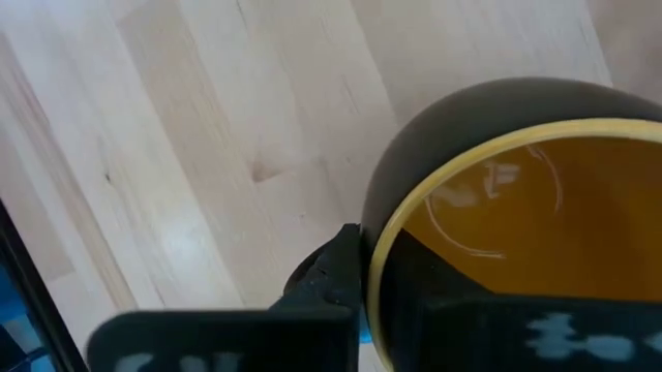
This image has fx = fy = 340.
What's the range from the camera to the yellow-lined mug at x=517, y=223? [cm] Answer in JSON.
Answer: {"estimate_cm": 14.4}
